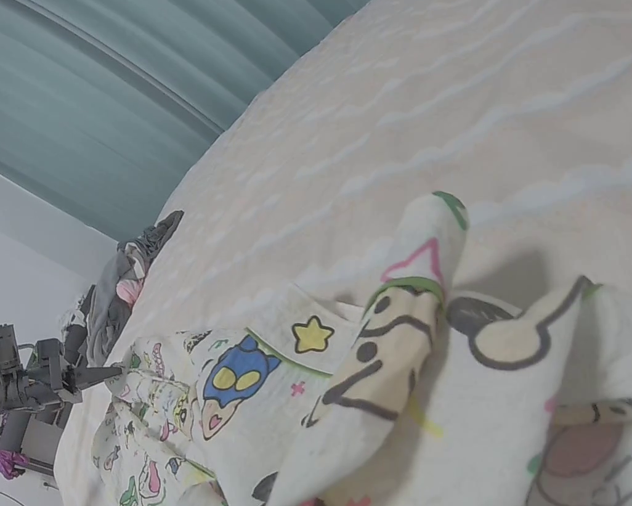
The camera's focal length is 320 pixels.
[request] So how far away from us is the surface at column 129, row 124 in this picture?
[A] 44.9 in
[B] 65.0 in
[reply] [B] 65.0 in
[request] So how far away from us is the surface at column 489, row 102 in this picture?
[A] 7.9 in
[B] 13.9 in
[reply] [A] 7.9 in
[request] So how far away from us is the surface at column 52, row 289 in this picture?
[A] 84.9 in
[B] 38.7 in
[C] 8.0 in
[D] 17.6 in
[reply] [A] 84.9 in
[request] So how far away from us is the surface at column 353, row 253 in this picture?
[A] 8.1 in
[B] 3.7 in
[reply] [A] 8.1 in
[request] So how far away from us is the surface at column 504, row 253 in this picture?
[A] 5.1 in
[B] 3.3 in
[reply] [A] 5.1 in
